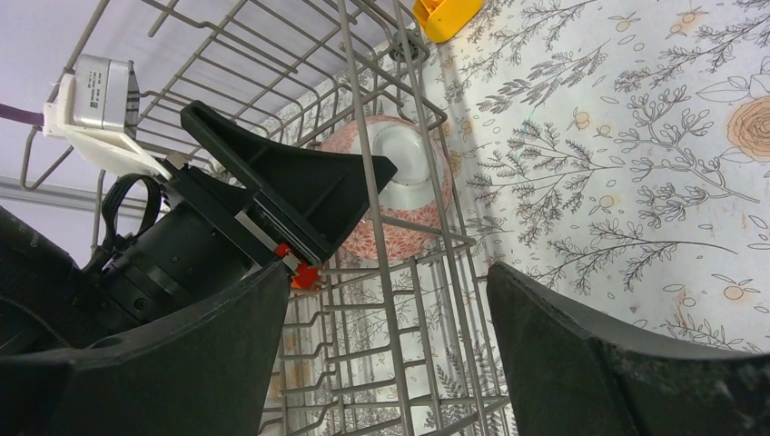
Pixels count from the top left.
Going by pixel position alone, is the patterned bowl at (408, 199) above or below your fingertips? Above.
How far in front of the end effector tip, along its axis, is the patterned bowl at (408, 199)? 9.9 centimetres.
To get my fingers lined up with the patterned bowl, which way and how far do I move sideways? 1.4 centimetres right.
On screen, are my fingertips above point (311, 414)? Yes.
